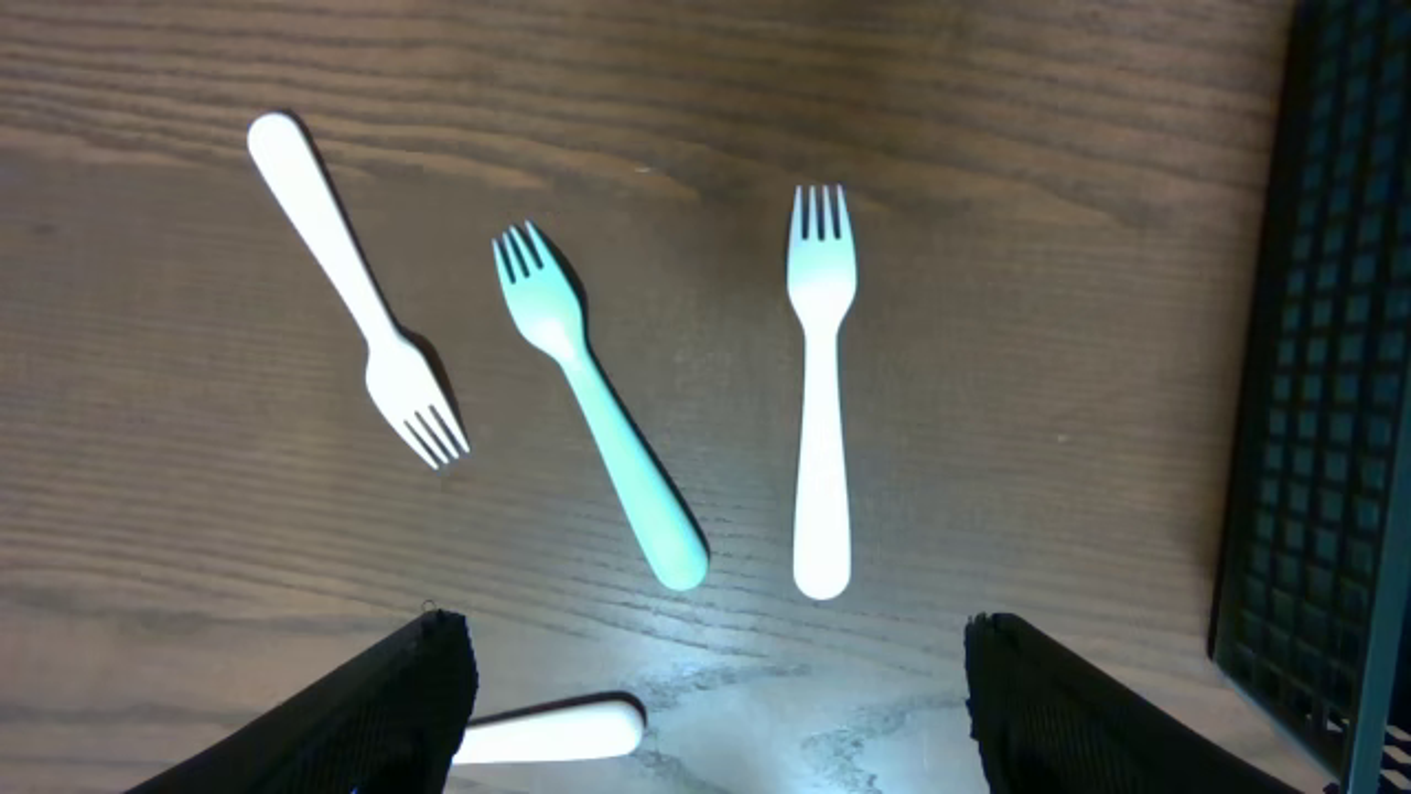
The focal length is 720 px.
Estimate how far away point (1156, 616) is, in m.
0.28
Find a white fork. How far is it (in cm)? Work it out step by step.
Position in the image: (819, 398)
Endpoints: (821, 186), (821, 598)
Apparent size = 598 - 186 = 412 px
Physical size ≈ 16.0 cm
Distance from the camera = focal length · physical size / apparent size = 720 · 16.0 / 412 = 28.0 cm
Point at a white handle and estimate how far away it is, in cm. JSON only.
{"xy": [550, 728], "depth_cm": 28.9}
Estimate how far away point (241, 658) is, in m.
0.30
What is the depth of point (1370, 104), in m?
0.23
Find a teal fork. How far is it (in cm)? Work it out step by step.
Position in the image: (600, 409)
Endpoints: (507, 233), (687, 587)
Apparent size = √((687 - 507)² + (587 - 233)²) = 397 px
Physical size ≈ 15.8 cm
Distance from the camera = focal length · physical size / apparent size = 720 · 15.8 / 397 = 28.7 cm
